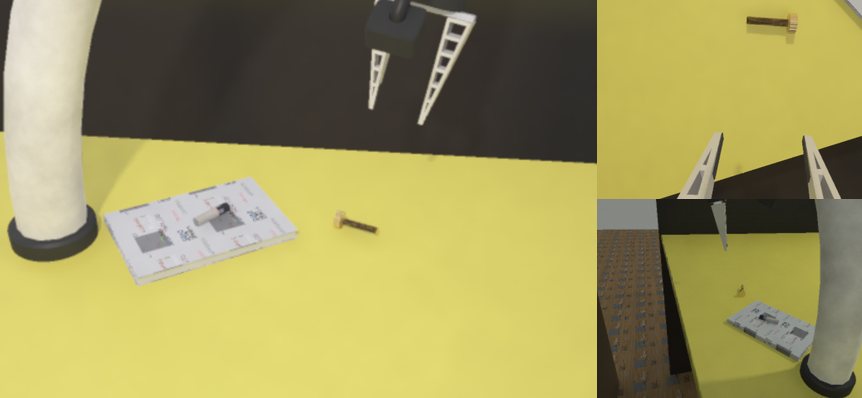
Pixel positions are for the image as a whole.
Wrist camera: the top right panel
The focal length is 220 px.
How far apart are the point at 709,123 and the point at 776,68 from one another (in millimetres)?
104

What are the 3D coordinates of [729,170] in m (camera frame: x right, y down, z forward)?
(0.002, 0.095, 0.310)

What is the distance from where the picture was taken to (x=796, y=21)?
20.1 cm

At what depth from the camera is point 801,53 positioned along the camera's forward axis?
9.16 inches

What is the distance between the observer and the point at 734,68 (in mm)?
245

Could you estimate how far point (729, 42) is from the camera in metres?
0.232

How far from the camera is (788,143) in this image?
0.287 meters

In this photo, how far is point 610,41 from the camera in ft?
0.782

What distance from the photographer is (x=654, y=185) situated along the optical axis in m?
0.325

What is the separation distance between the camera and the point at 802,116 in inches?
10.55

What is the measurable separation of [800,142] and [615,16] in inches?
9.68

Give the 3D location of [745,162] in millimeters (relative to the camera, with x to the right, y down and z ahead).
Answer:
(23, 83, 303)

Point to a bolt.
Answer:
(777, 21)
